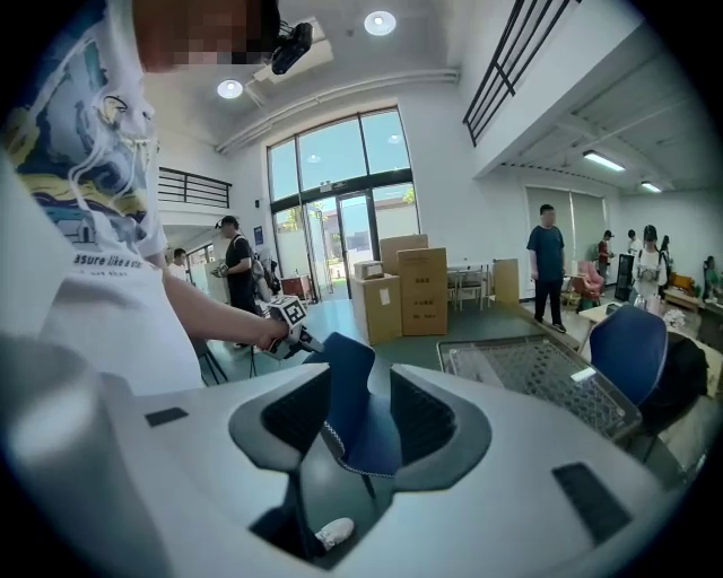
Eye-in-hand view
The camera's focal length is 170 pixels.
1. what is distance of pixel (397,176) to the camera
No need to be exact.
3.3 meters.
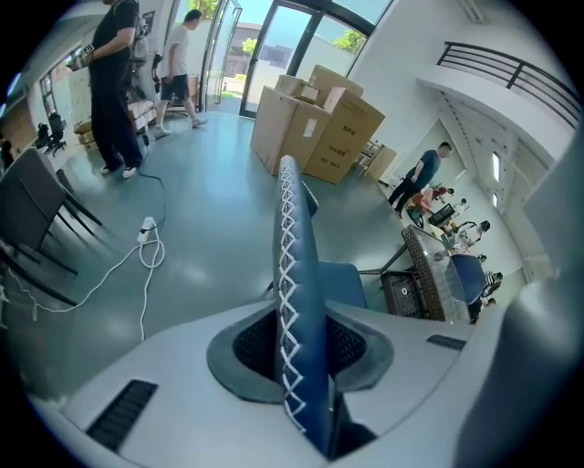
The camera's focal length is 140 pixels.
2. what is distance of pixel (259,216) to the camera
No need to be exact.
1.1 meters.
